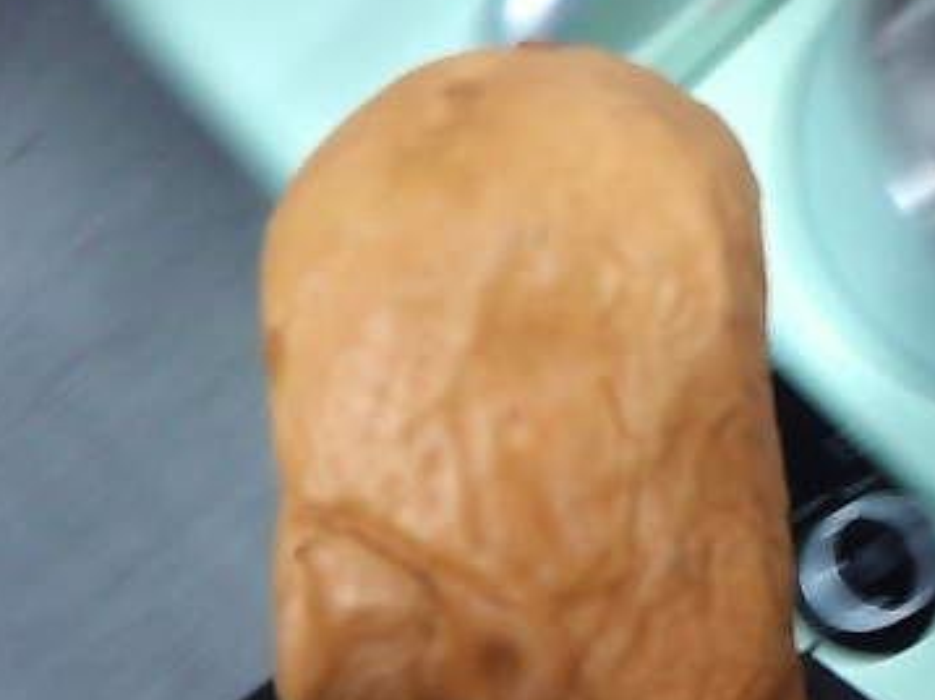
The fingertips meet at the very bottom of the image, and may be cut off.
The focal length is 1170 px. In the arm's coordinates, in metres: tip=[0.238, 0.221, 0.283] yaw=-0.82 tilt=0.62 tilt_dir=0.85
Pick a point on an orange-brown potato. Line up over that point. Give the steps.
Orange-brown potato: pixel (528, 497)
Spot straight below the gripper: (557, 696)
Error right in the image ≈ -0.001 m
Error up in the image ≈ 0.016 m
Image right, in the arm's axes = (cos(yaw), sin(yaw)) = (cos(-0.82), sin(-0.82)) = (0.682, -0.731)
Image up, in the arm's axes = (-sin(yaw), cos(yaw)) = (0.731, 0.682)
Move = error right × image right + error up × image up = -0.001 × (0.682, -0.731) + 0.016 × (0.731, 0.682) = (0.011, 0.012) m
New position = tip + move = (0.238, 0.221) + (0.011, 0.012) = (0.249, 0.233) m
Length of the move = √(0.011² + 0.012²) = 0.016 m
Lined up to begin with (within 0.02 m)? 0.016 < 0.02, so yes
